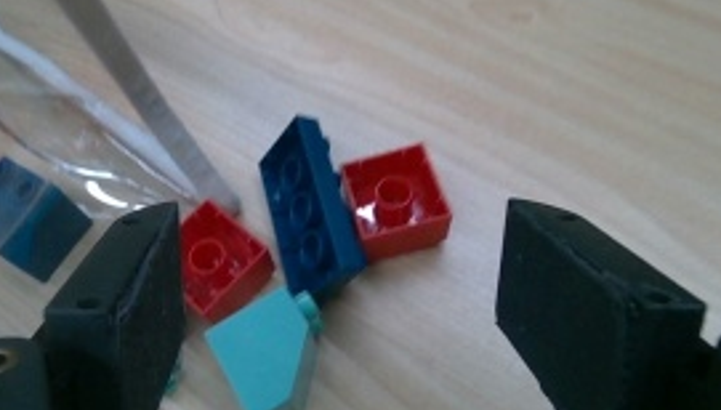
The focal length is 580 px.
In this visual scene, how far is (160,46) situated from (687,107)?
229mm

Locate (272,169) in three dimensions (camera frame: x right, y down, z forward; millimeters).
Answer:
(-34, -14, 222)

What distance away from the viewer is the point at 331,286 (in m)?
0.196

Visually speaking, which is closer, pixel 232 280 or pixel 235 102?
pixel 232 280

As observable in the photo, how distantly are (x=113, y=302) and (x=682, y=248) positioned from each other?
20.4 centimetres

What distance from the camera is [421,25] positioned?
26.9cm

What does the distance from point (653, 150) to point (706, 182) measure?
0.068 ft

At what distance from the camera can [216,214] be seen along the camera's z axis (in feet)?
0.664

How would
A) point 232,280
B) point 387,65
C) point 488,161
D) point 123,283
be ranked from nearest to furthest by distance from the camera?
point 123,283, point 232,280, point 488,161, point 387,65

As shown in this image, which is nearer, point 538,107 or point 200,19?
point 538,107

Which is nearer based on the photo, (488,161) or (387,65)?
(488,161)

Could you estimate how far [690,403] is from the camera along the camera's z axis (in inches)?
2.95

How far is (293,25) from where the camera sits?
272 mm

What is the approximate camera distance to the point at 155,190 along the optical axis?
0.231 metres

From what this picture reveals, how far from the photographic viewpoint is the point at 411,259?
0.215 m

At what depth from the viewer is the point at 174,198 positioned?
22.9 centimetres

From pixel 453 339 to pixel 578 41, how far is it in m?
0.144

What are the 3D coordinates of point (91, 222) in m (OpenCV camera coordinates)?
(-0.109, 0.007, 0.223)

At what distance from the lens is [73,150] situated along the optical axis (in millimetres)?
241

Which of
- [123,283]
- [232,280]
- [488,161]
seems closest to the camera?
[123,283]

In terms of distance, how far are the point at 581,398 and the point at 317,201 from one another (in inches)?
5.00

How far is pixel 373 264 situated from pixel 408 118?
6.7cm

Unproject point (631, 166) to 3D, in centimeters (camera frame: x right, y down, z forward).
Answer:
(10.1, -1.5, 23.0)
